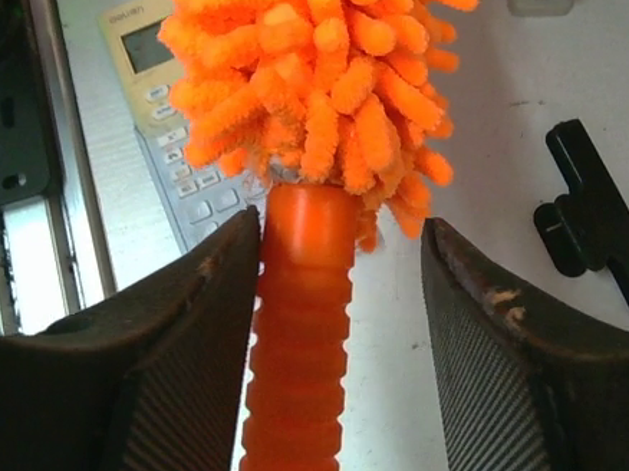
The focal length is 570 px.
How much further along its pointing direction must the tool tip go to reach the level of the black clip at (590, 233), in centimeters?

5.7 cm.

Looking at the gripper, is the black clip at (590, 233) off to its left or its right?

Right.

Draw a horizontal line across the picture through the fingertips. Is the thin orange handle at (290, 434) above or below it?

Below.

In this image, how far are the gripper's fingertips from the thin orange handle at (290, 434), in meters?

0.051 m.

